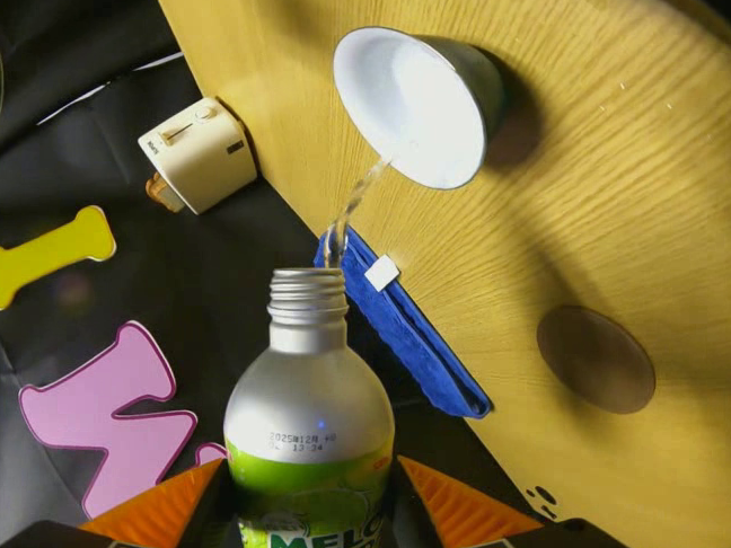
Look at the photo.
<question>How far back from the lens is point 446,386?
1. 107.0 centimetres
2. 161.0 centimetres
3. 47.3 centimetres
4. 71.1 centimetres</question>
<answer>3.</answer>
<question>Give the depth of point 548,173 relative to the camera.
1. 34.2 centimetres
2. 16.4 centimetres
3. 71.2 centimetres
4. 7.9 centimetres</question>
<answer>2.</answer>
<question>How far away from the viewer does point 477,315 sit?
1. 66.5 centimetres
2. 33.4 centimetres</question>
<answer>2.</answer>
<question>Is point 113,421 out past 30 centimetres from the camera?
1. Yes
2. No</question>
<answer>1.</answer>
<question>which is nearer, point 112,274 or point 373,538
1. point 112,274
2. point 373,538</question>
<answer>2.</answer>
<question>How far do you reckon point 477,315 is from point 548,173?
1. 19.9 centimetres
2. 34.3 centimetres
3. 6.7 centimetres
4. 11.5 centimetres</question>
<answer>1.</answer>
<question>How far away from the viewer does point 318,516 sit?
1. 2.7 centimetres
2. 4.8 centimetres
3. 8.6 centimetres
4. 15.5 centimetres</question>
<answer>3.</answer>
